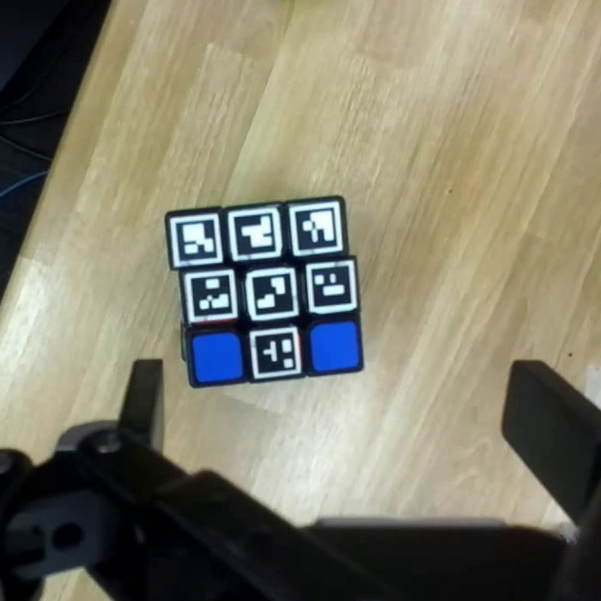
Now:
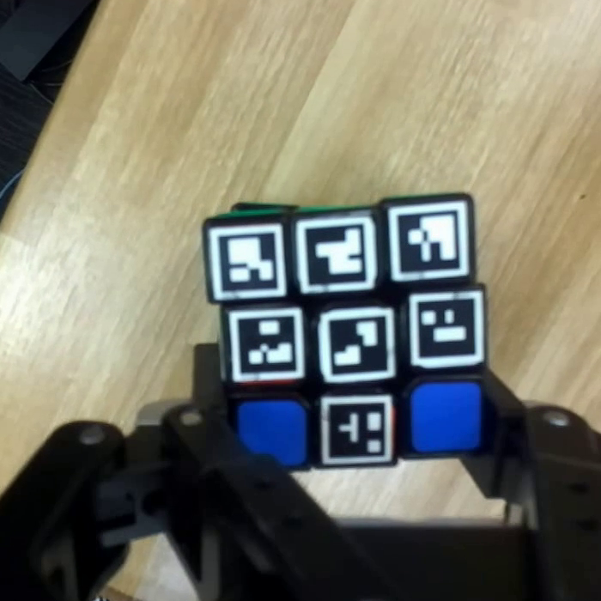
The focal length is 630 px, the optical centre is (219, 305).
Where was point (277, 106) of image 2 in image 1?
[225, 144]
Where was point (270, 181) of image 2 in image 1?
[225, 199]
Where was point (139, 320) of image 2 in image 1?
[136, 314]
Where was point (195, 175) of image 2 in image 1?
[168, 200]
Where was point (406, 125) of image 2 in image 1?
[320, 150]
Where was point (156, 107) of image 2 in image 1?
[134, 152]
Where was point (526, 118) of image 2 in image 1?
[405, 139]
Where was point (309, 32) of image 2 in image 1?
[242, 88]
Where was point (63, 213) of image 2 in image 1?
[70, 237]
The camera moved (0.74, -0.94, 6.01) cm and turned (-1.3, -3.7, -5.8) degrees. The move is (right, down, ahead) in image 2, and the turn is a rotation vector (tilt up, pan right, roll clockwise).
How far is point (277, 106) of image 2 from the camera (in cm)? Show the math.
Same point in image 1: (225, 144)
Lens distortion: small
With the camera's turn undone = (225, 144) rotated by (1.3, 3.7, 5.8) degrees = (283, 132)
Parallax in y = 132 - 106 = 26 px
Pixels from centre = 132 - 305 = -173 px
Depth = (focal length * move down - pixels from centre * move ahead) / parallax = (630 * (-0.94) - (-173) * 6.01) / 26 = (-592.2 - (-1039.73)) / 26 = 447.53 / 26 = 17.2 cm
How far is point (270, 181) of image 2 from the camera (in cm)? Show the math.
Same point in image 1: (225, 199)
Lens distortion: small
With the camera's turn undone = (225, 199) rotated by (1.3, 3.7, 5.8) degrees = (277, 187)
Parallax in x = 277 - 270 = 7 px, too small to triangulate
Depth by eye: about 18.2 cm
